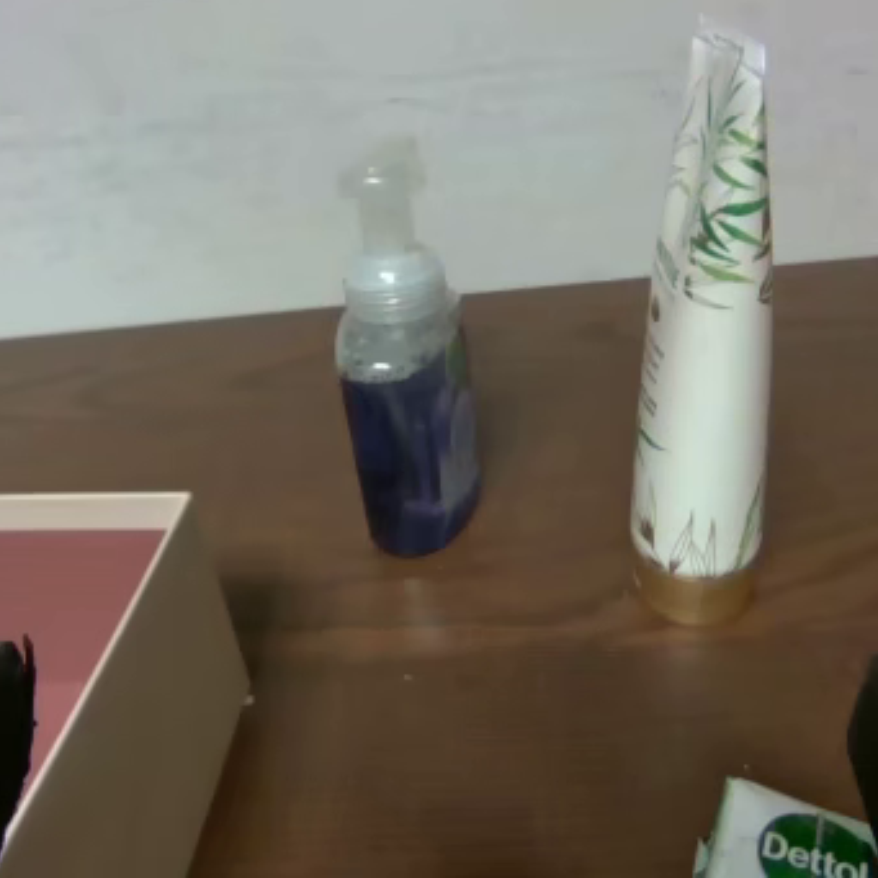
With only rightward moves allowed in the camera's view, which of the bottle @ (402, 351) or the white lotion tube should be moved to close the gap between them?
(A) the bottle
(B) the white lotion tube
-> A
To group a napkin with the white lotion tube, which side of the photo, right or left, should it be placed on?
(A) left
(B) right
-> B
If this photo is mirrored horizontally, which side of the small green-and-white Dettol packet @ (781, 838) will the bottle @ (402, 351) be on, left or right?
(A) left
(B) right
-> B
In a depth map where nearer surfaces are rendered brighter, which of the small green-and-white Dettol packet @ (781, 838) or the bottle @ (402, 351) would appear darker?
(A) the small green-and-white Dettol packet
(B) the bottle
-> B
